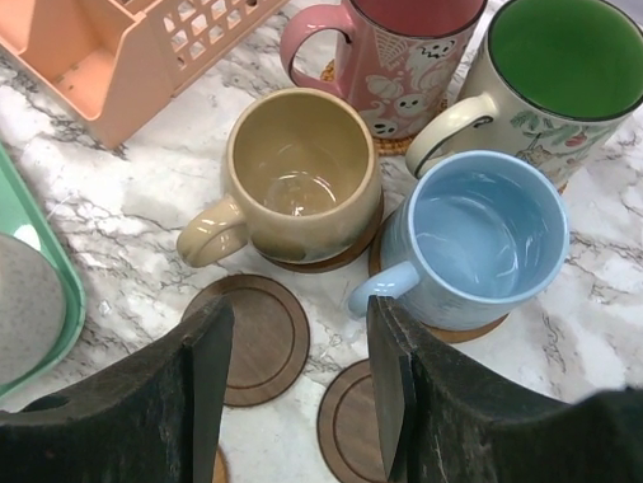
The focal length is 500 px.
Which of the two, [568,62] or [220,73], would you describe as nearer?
[568,62]

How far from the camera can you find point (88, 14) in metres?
0.38

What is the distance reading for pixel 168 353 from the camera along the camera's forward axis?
0.319ft

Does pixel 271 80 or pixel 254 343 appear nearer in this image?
pixel 254 343

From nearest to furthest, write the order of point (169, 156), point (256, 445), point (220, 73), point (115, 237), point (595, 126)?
point (595, 126) → point (256, 445) → point (115, 237) → point (169, 156) → point (220, 73)

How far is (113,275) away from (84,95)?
0.15 meters

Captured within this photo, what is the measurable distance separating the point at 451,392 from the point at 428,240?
0.29 m

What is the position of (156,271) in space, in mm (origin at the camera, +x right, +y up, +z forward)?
(-118, -21, 358)

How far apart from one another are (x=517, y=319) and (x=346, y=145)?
0.580 feet

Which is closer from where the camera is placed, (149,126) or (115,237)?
(115,237)

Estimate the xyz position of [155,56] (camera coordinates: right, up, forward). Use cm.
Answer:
(-11.8, 13.2, 35.5)

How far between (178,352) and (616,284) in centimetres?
37.1

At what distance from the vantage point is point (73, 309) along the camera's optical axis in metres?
0.34

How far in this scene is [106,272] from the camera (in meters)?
0.36

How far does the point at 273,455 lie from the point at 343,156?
20.0 cm

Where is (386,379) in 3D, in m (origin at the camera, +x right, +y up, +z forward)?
(0.014, -0.030, 0.108)

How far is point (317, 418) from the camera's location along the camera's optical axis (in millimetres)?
328

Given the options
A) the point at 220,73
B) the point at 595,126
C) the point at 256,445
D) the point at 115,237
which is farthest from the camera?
the point at 220,73

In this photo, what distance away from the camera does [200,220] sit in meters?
0.28

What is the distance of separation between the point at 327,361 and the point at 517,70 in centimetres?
24.3

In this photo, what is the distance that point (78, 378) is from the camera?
0.33 m

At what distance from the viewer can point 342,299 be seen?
35.8 cm

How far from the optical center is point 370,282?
280 mm
